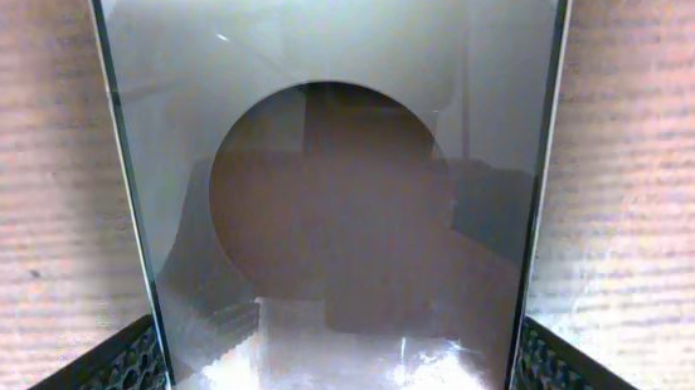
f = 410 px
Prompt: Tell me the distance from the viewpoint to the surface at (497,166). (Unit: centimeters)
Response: Maybe 8.4 centimeters.

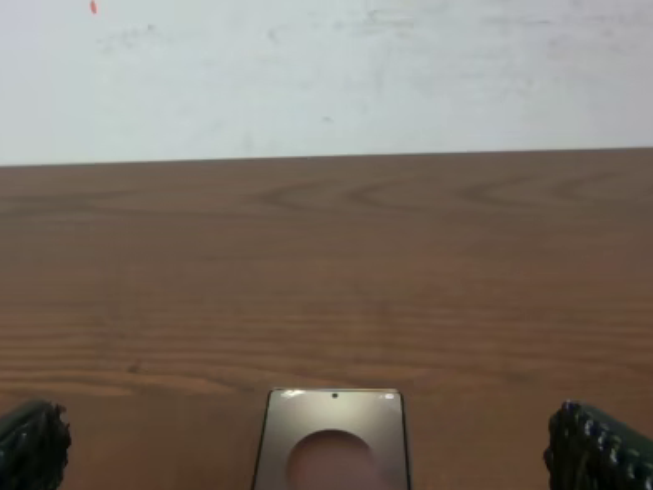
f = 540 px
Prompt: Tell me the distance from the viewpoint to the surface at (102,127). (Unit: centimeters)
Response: Maybe 58.0 centimeters.

